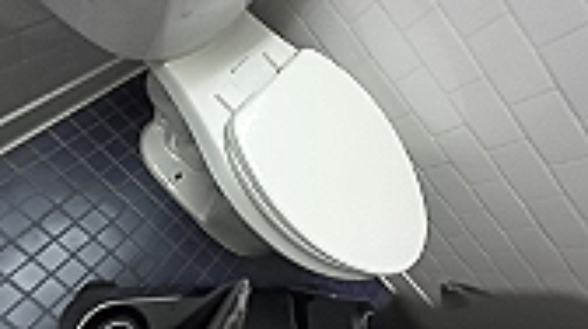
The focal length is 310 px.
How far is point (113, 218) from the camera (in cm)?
76.0
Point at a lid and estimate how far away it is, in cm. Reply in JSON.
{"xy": [316, 148], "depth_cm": 51.7}
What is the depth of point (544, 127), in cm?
55.5
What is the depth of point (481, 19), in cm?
50.5
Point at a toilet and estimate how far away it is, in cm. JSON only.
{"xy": [274, 152], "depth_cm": 46.7}
